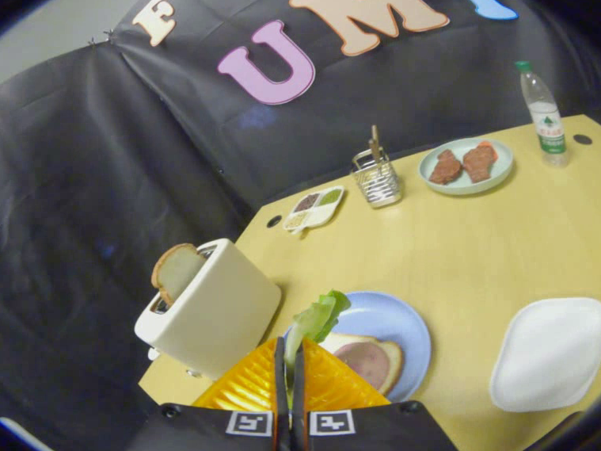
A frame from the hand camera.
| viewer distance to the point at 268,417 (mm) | 60 |
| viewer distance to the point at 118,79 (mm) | 685 |
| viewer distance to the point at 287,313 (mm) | 428 |
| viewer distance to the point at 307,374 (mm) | 99 |
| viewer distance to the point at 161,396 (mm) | 383 |
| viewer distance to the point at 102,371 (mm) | 509 |
